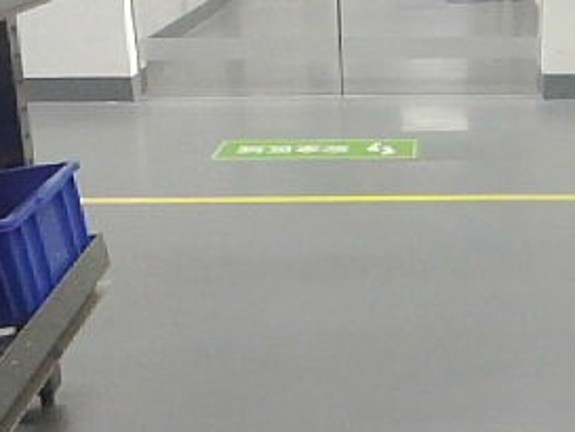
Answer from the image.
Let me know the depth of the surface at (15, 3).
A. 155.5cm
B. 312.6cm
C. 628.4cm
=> A.
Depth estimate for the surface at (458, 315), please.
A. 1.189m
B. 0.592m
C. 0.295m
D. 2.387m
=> D.
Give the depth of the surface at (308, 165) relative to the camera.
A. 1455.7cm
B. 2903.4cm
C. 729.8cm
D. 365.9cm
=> D.
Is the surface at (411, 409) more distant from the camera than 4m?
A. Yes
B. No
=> B.
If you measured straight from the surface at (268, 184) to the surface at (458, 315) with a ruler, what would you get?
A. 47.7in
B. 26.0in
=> A.
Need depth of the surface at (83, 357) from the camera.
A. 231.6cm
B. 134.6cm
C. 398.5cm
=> A.
